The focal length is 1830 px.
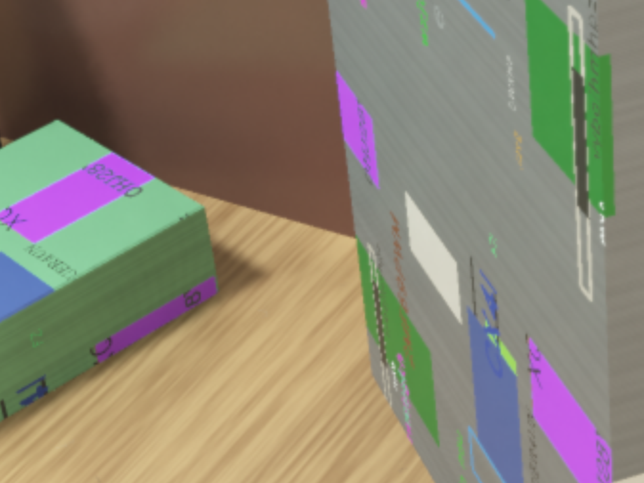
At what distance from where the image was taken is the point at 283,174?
2.189ft

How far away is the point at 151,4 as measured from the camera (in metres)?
0.657

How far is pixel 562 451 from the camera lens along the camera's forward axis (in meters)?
0.425

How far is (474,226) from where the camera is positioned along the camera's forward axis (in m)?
0.443

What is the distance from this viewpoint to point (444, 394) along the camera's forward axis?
51.6 cm

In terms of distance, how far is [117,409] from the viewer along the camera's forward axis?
1.968 ft
